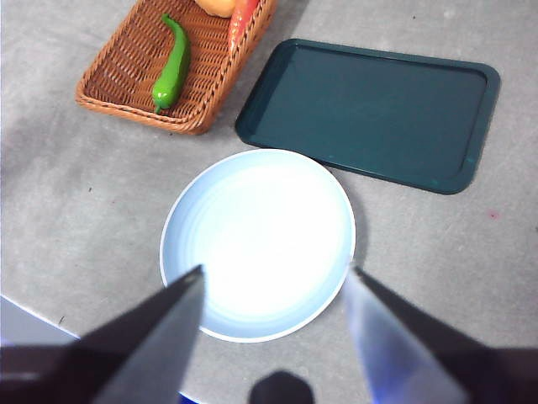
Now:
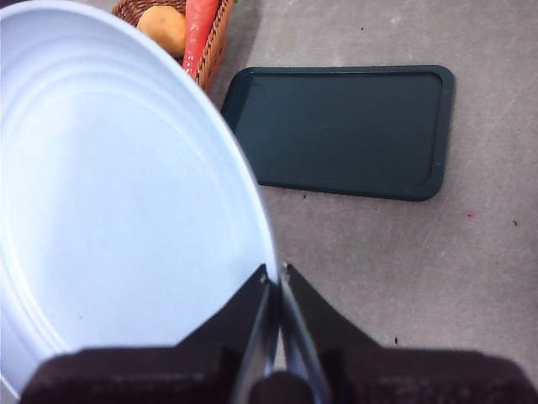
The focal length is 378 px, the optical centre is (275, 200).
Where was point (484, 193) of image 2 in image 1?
[511, 196]
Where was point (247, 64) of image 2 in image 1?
[292, 35]
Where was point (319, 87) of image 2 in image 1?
[361, 68]
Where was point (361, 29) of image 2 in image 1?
[413, 17]
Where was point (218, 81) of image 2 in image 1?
[260, 47]
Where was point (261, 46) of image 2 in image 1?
[309, 19]
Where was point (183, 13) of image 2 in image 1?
out of view
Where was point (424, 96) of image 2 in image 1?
[466, 92]
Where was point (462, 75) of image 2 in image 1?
[508, 78]
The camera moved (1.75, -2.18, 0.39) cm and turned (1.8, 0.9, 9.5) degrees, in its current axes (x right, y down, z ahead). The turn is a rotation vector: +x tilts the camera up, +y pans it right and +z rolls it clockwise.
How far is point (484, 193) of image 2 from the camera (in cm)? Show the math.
Same point in image 1: (511, 196)
Lens distortion: small
Corrected for the turn = (511, 196) rotated by (-1.8, -0.9, -9.5) degrees = (500, 170)
Shift in y = 170 − 193 = -23 px
Pixels from centre = 170 − 200 = -30 px
Depth = (focal length × move down − pixels from centre × move ahead) / shift = (378 × (-2.18) − (-30) × 0.39) / (-23) = (-824.04 − (-11.7)) / (-23) = -812.34 / (-23) = 35.3 cm
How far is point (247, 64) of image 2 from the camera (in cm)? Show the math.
Same point in image 1: (292, 35)
Lens distortion: small
Corrected for the turn = (292, 35) rotated by (-1.8, -0.9, -9.5) degrees = (260, 49)
Shift in y = 49 − 64 = -15 px
Pixels from centre = 49 − 200 = -151 px
Depth = (focal length × move down − pixels from centre × move ahead) / shift = (378 × (-2.18) − (-151) × 0.39) / (-15) = (-824.04 − (-58.89)) / (-15) = -765.15 / (-15) = 51.0 cm
